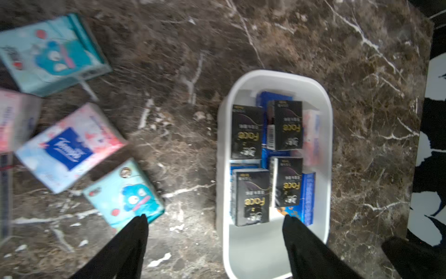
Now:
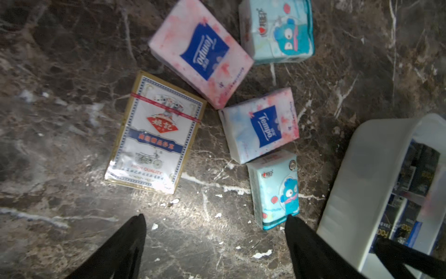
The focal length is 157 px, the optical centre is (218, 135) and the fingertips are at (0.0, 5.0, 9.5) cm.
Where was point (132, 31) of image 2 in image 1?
out of view
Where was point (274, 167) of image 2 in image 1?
[102, 182]
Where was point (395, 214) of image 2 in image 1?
[271, 177]
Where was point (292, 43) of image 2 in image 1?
[63, 62]
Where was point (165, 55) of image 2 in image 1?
out of view
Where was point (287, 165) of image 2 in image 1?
[118, 175]
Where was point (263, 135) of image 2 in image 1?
[68, 158]
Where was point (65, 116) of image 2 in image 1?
out of view
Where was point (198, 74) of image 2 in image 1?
out of view
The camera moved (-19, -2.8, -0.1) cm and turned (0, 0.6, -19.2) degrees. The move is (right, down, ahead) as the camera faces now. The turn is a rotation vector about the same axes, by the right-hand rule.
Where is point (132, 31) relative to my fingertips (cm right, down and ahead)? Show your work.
In image 1: out of view, so can't triangulate
Depth ≈ 13.2 cm
Right of the camera ≈ -7.3 cm
Down from the camera ≈ -8.2 cm
Offset = (right, down, depth) - fingertips = (-7.3, -8.2, 13.2) - (0.0, 5.0, 9.5) = (-7.3, -13.2, 3.7) cm
Between the fingers? no
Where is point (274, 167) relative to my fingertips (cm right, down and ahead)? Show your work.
In image 1: (102, 182)
Lens distortion: small
Corrected for the turn = (102, 182) rotated by (0, -0.6, 19.2) degrees = (90, 141)
Disparity in x = 90 - 274 = -184 px
Pixels from centre = 90 - 218 = -128 px
Depth = (focal length * move right - pixels from centre * move ahead) / disparity = (157 * (-19) - (-128) * (-0.1)) / (-184) = (-2983 - 12.8) / (-184) = -2995.8 / (-184) = 16.3 cm
Right of the camera ≈ 5.8 cm
Down from the camera ≈ 3.1 cm
Offset = (right, down, depth) - fingertips = (5.8, 3.1, 16.3) - (0.0, 5.0, 9.5) = (5.8, -1.9, 6.8) cm
Between the fingers? no
